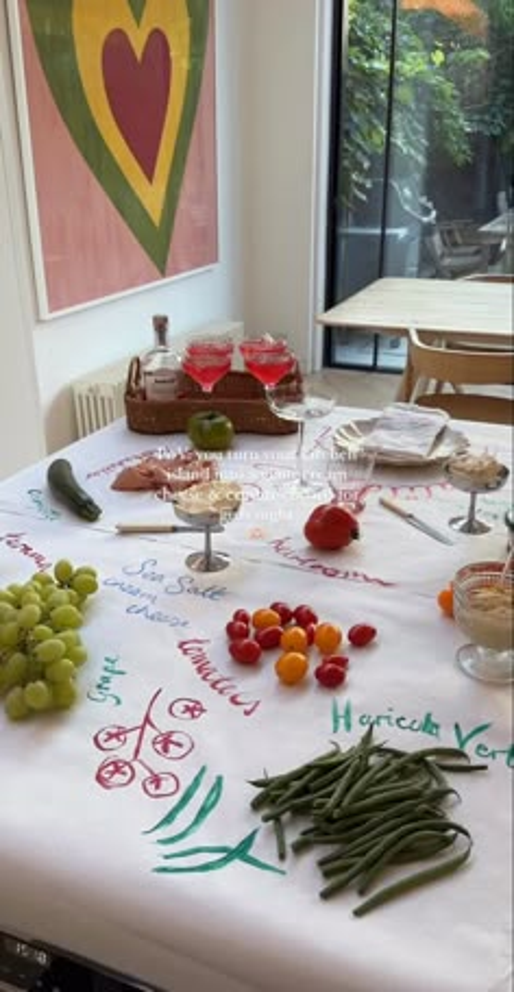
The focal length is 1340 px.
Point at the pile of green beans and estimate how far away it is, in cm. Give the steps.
Position in the image: (369, 814)
Endpoints: (251, 806), (464, 827)
Size in pixels = √((464 - 251)² + (827 - 806)²) = 214 px
True size ≈ 24.7 cm
Depth = focal length × true size / size in pixels = 1340 × 24.7 / 214 = 154.7 cm
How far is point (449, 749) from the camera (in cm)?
163.0
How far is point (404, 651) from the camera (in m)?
1.811
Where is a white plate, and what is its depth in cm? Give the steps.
Position in the image: (395, 457)
Endpoints: (334, 436), (467, 447)
Size in pixels = √((467 - 334)² + (447 - 436)²) = 133 px
True size ≈ 23.6 cm
Depth = focal length × true size / size in pixels = 1340 × 23.6 / 133 = 237.8 cm
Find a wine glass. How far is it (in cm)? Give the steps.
Position in the image: (301, 412)
Endpoints: (299, 377), (310, 492)
Size in pixels = √((310 - 299)² + (492 - 377)²) = 116 px
True size ≈ 20.8 cm
Depth = focal length × true size / size in pixels = 1340 × 20.8 / 116 = 240.3 cm
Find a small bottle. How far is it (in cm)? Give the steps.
Position in the image: (160, 366)
Endpoints: (160, 314), (160, 401)
Size in pixels = 401 - 314 = 87 px
True size ≈ 16.1 cm
Depth = focal length × true size / size in pixels = 1340 × 16.1 / 87 = 248.0 cm
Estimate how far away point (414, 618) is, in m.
1.879
